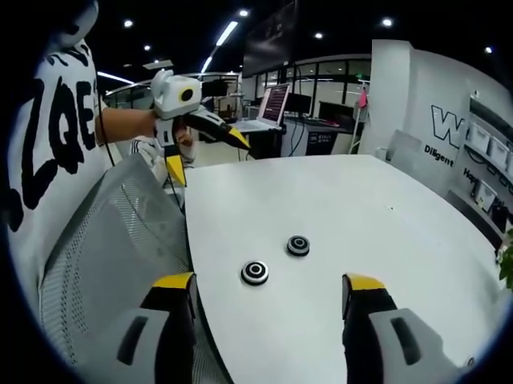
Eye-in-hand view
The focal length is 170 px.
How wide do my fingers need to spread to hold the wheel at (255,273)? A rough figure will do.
4 cm

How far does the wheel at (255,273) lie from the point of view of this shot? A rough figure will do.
24 cm

